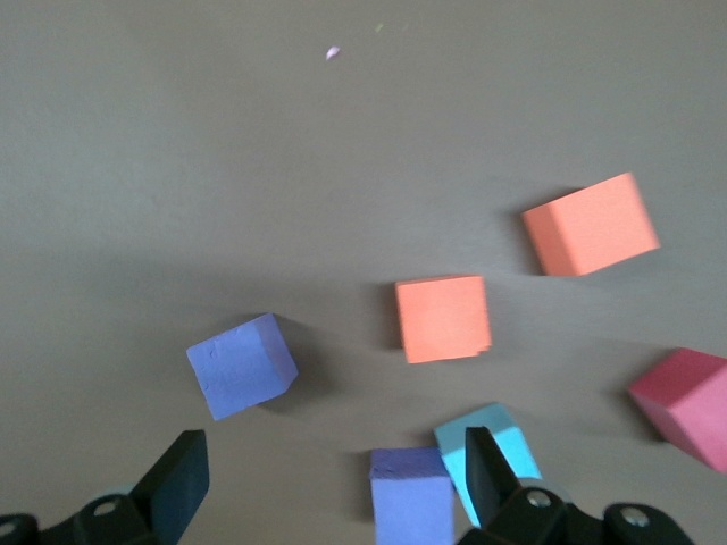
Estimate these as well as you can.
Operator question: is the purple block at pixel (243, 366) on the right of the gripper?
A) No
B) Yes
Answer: A
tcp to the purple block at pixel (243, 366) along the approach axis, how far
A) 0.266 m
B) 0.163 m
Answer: B
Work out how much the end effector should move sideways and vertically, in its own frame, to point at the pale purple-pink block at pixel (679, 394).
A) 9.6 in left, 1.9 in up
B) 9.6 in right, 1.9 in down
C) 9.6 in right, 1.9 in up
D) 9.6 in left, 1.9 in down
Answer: B
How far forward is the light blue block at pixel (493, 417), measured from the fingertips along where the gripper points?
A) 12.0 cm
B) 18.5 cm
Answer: B
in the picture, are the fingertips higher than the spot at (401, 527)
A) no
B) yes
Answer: B
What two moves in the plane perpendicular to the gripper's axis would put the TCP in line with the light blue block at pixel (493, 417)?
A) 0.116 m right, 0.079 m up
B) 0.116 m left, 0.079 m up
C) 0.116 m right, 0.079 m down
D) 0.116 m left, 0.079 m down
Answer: C
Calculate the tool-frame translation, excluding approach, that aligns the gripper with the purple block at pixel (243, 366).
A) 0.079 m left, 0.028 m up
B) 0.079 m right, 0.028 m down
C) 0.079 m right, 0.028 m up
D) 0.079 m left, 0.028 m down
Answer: D
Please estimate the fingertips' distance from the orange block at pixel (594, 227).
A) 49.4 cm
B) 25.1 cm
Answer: B
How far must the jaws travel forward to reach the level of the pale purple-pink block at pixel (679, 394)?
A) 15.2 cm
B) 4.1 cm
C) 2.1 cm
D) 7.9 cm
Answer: A
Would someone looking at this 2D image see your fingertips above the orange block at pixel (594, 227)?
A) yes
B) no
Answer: B
